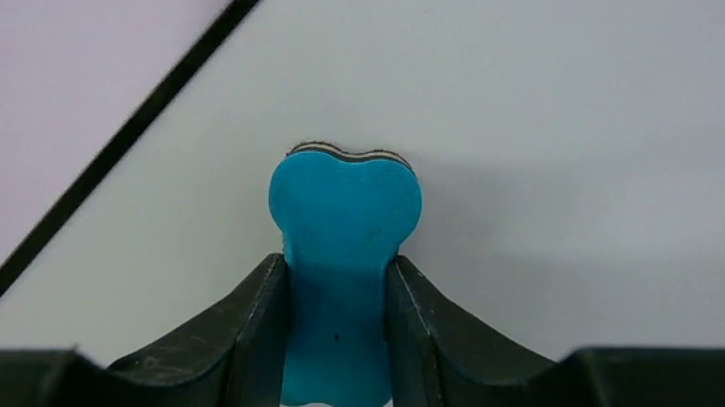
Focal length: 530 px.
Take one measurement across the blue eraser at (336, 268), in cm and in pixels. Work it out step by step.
Real size ≈ 7.1 cm
Edges: (320, 402), (351, 155)
Apparent size = √((351 - 320)² + (402 - 155)²) = 249 px
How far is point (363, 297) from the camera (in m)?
0.140
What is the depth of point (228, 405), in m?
0.070
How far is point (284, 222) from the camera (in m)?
0.136
